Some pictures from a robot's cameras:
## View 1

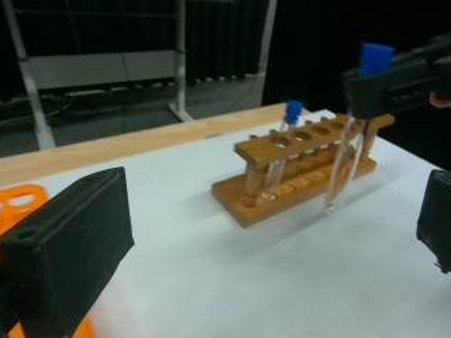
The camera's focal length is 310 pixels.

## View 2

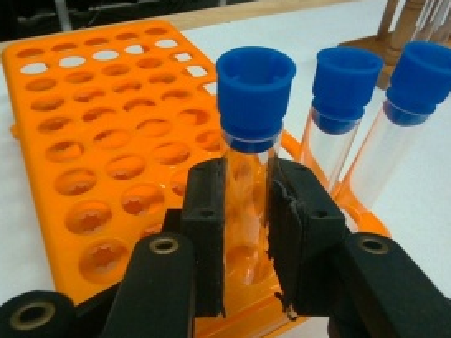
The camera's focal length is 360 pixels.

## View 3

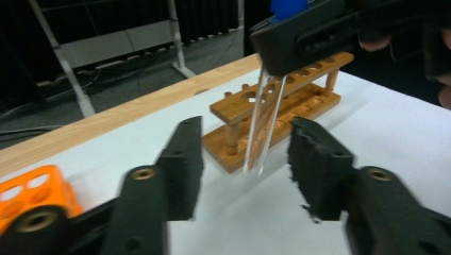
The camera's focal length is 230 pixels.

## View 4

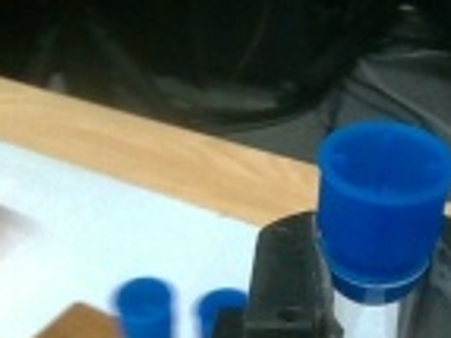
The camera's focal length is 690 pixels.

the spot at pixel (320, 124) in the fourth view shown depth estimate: 68.9 inches
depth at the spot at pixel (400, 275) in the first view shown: 11.2 inches
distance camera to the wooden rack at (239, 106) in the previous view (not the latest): 9.8 inches
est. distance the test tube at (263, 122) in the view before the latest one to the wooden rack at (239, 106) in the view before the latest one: 4.7 inches
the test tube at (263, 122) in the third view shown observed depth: 5.2 inches
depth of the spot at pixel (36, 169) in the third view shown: 9.4 inches
